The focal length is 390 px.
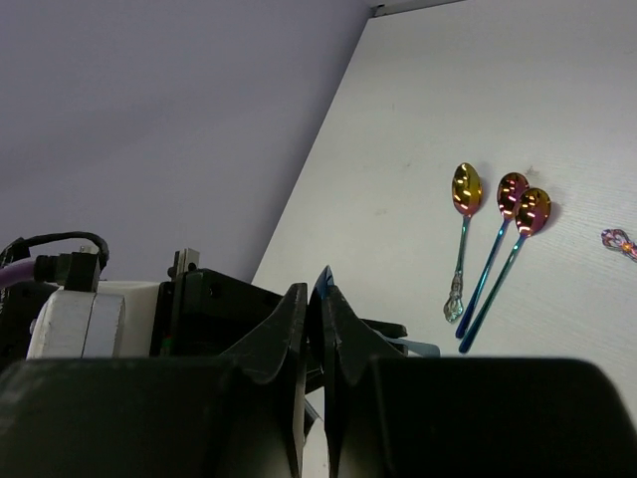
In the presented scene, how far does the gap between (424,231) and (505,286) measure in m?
0.141

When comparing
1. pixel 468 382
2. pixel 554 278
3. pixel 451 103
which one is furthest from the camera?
pixel 451 103

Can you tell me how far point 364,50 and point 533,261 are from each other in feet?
1.877

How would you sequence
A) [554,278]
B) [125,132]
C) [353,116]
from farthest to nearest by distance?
1. [353,116]
2. [125,132]
3. [554,278]

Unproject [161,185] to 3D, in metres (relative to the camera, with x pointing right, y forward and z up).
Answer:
(-0.296, 0.754, 0.100)

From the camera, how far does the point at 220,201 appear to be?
0.826 metres

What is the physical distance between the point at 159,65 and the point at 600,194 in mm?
688

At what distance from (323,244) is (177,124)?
35.5 cm

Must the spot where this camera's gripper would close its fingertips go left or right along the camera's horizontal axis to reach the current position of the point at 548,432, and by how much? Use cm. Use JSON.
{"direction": "right", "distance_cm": 1.8}

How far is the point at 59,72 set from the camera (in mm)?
617

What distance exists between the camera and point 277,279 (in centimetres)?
80.7

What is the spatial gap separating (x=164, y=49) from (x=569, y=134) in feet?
2.103

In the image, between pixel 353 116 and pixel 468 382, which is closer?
pixel 468 382

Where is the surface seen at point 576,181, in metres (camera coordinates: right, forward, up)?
(0.286, 0.423, 0.061)

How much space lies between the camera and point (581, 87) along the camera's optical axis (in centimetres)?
44.8

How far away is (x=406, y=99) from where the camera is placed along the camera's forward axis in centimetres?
66.7

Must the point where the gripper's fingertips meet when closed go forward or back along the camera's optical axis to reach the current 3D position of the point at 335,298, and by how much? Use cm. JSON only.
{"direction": "back", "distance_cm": 2.7}

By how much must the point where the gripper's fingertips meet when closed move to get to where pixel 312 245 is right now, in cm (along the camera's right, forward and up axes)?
(-0.6, 60.1, 0.5)

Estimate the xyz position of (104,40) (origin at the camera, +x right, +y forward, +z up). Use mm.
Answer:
(-345, 634, 322)

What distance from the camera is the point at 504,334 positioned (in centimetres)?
43.6

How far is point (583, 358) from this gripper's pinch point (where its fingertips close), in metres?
0.356

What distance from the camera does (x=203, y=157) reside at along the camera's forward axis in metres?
0.778

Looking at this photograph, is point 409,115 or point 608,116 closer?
point 608,116

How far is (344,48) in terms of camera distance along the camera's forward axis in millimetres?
860

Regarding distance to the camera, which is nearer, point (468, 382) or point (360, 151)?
point (468, 382)

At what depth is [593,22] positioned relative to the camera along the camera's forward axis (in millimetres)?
459

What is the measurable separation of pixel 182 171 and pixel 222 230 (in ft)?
0.502
